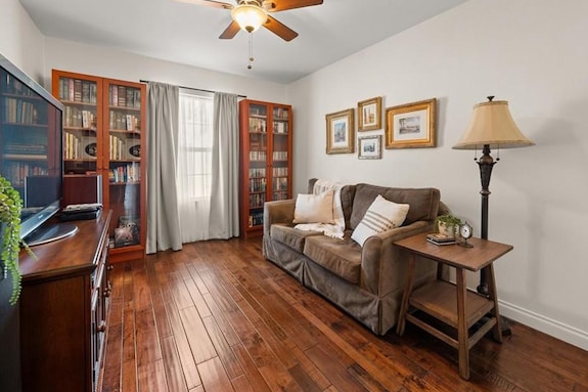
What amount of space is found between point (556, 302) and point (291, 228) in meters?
2.05

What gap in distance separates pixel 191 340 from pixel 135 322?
0.50 metres

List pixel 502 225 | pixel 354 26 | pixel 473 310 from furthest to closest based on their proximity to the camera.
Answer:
pixel 354 26 > pixel 502 225 > pixel 473 310

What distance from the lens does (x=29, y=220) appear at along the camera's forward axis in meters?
1.30

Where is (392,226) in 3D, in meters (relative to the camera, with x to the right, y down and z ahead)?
(0.77, 0.24, 2.08)

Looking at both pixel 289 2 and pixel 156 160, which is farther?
pixel 156 160

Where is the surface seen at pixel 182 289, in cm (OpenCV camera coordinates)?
(-101, 84, 240)

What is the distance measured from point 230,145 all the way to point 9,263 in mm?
3181

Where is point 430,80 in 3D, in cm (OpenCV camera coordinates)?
(126, -107, 243)

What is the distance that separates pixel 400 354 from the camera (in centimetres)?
163

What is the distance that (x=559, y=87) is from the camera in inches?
68.4

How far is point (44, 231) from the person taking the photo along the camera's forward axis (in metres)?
1.57

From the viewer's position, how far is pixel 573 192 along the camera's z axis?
5.66 feet

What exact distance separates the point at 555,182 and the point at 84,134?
4.19 meters

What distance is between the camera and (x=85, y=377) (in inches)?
42.5

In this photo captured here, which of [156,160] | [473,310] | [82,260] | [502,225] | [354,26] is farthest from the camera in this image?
[156,160]

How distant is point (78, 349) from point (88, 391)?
18 cm

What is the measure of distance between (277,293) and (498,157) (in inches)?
82.2

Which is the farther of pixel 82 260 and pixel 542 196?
pixel 542 196

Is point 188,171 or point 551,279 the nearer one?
point 551,279

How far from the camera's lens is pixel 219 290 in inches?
94.0

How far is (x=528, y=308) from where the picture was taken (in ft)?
6.38

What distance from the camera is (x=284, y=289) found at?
2.41 m
